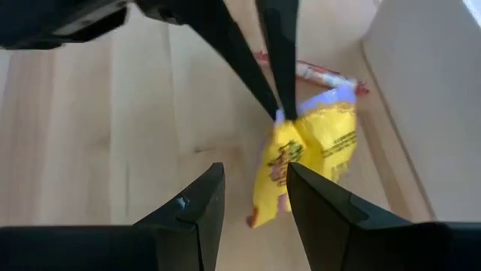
> Estimate how much forward motion is left before the fingertips draw level with the yellow wrapper near (313, 141). (in meters)
0.019 meters
> Where is the yellow wrapper near (313, 141) vertically relative to where my hand is pointing, in the wrist camera image, in meters?
up 0.008 meters
> Determine whether the yellow wrapper near (313, 141) is positioned to the right of the gripper in the frame.
(A) No (B) Yes
B
